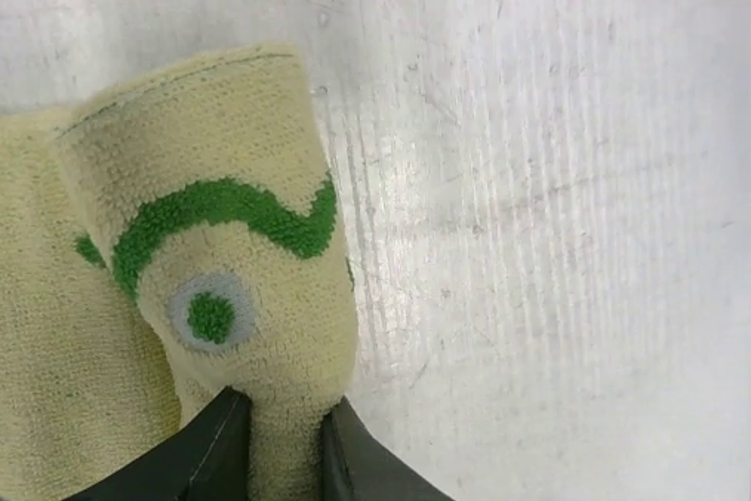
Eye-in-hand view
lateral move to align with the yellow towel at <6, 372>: 0.071 metres left
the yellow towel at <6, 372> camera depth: 0.146 metres
